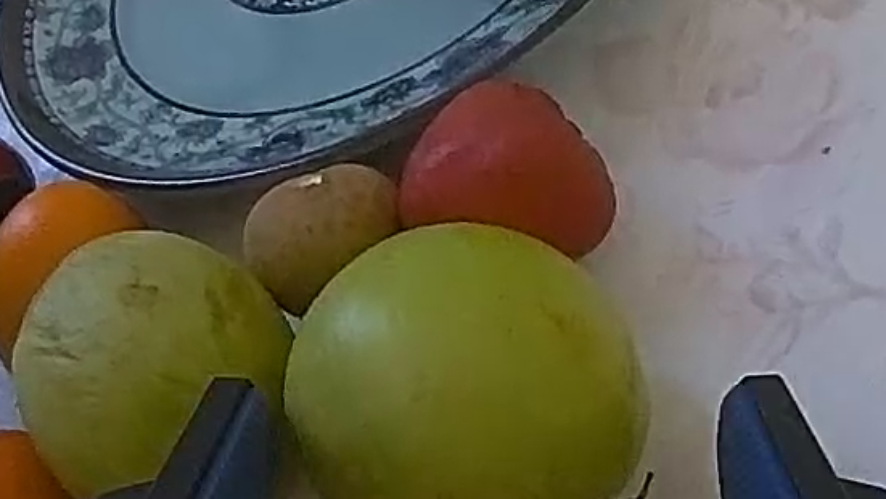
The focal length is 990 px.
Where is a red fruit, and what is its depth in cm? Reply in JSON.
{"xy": [496, 155], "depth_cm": 14.3}
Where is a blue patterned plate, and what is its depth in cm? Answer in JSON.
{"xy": [164, 53], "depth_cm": 21.6}
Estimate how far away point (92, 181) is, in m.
0.179
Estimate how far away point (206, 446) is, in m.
0.098
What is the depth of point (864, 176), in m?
0.151
